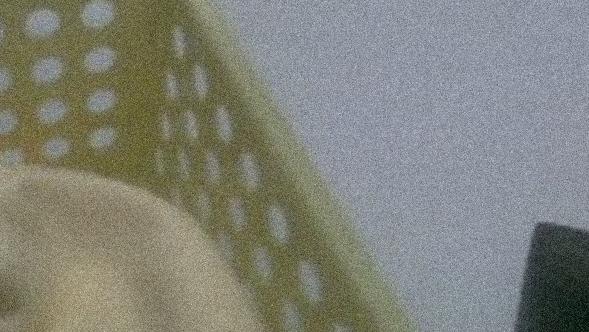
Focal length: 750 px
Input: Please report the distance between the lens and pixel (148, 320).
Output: Roughly 15.2 cm
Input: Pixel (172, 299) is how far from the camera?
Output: Roughly 15.1 cm
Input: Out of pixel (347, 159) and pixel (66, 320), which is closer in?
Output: Pixel (66, 320)
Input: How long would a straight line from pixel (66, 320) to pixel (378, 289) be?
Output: Roughly 6.4 cm
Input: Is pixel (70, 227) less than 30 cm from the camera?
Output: Yes
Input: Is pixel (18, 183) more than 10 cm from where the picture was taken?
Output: Yes
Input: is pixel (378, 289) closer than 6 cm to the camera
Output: No
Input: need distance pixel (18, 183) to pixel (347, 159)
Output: Roughly 14.4 cm
